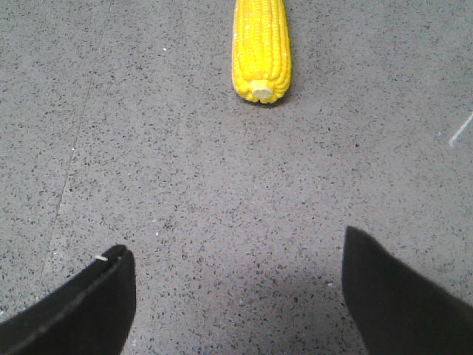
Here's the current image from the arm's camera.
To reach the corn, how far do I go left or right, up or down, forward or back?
Right: 1.8 centimeters, then up: 6.2 centimeters, then forward: 22.3 centimeters.
